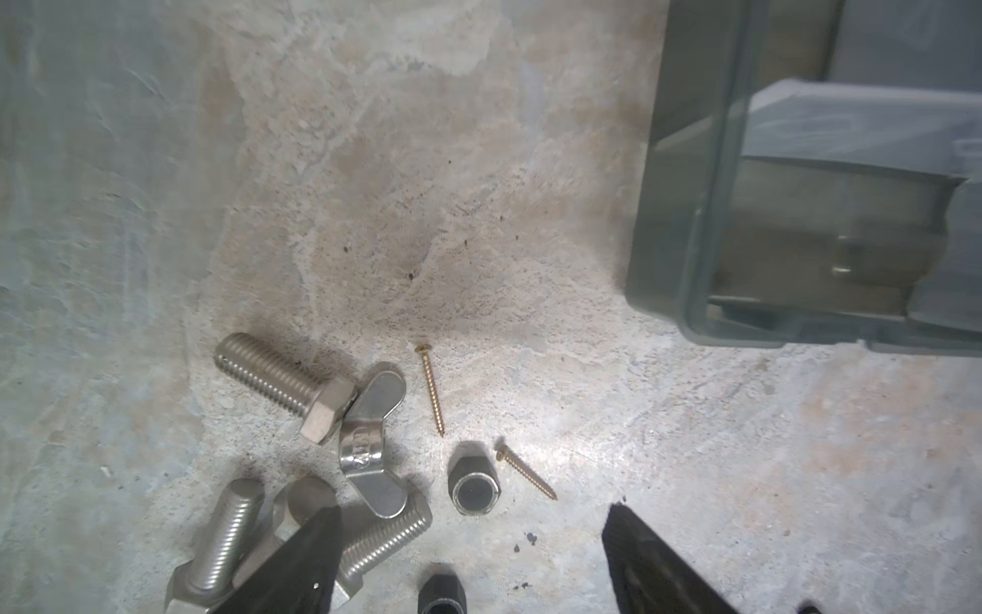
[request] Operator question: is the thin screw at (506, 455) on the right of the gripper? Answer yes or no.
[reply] Yes.
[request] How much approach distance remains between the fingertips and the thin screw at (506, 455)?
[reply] 5.2 cm.
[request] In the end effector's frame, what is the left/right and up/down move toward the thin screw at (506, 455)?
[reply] 1.6 cm to the right; 2.9 cm down.
